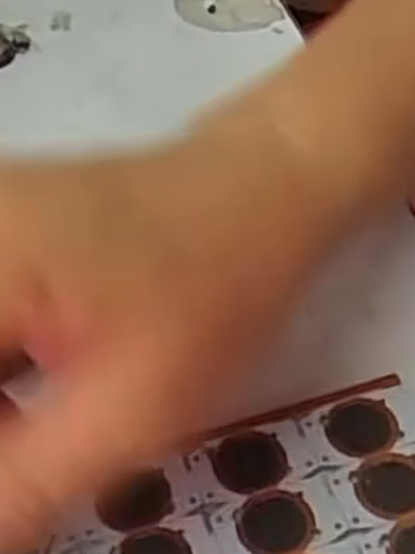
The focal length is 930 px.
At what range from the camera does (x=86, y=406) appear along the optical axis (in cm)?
18.1

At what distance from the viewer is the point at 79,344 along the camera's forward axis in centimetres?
17.8

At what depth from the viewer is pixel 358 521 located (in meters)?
0.22

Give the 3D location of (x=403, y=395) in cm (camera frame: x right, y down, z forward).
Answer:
(5.1, 3.1, 24.5)

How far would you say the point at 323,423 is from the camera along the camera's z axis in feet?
0.79

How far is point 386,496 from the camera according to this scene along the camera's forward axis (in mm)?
224

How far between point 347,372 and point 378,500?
40mm

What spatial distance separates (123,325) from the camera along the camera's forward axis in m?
0.18

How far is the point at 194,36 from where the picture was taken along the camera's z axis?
0.38 m

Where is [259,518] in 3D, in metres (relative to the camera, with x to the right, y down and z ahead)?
(0.012, 0.058, 0.222)

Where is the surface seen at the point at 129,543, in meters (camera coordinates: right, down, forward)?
(-0.018, 0.063, 0.219)

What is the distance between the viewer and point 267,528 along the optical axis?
0.724 feet

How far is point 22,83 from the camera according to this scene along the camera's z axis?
36.6 cm

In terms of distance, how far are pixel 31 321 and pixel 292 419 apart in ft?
0.29
